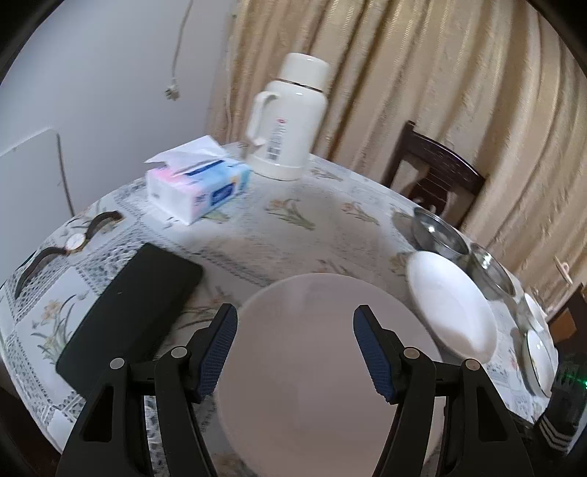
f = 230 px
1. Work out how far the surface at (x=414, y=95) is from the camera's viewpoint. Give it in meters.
0.585 m from the camera.
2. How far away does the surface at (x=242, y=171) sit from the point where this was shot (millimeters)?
300 mm, roughly.
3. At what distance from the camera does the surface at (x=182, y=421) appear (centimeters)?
The camera is 4.3 cm from the surface at (x=182, y=421).
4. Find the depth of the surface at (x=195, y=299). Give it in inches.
Looks like 7.2 in.
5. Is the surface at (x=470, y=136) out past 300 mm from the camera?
yes
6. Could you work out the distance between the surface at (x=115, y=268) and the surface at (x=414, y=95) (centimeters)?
Estimated: 92.9 cm.
